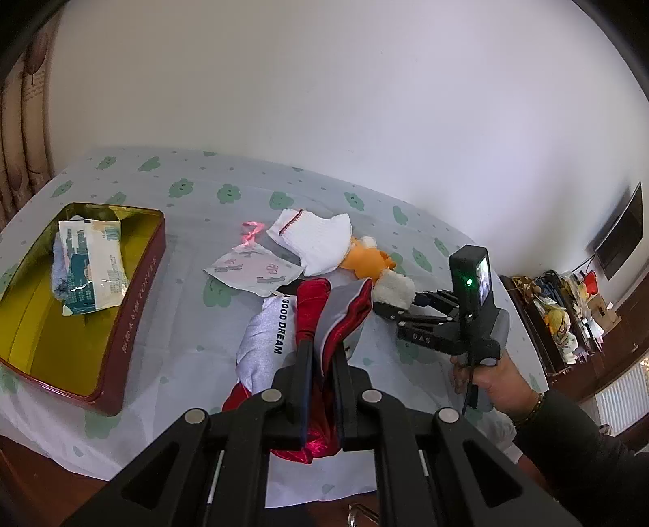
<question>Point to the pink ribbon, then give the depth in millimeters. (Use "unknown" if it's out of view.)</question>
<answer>(252, 233), 348 millimetres</answer>
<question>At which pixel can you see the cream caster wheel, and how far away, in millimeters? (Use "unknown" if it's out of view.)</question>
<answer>unknown</answer>
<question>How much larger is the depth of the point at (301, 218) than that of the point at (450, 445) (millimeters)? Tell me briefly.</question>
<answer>Just about 281 millimetres.</answer>
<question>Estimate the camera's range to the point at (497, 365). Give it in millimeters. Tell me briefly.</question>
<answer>Around 211 millimetres.</answer>
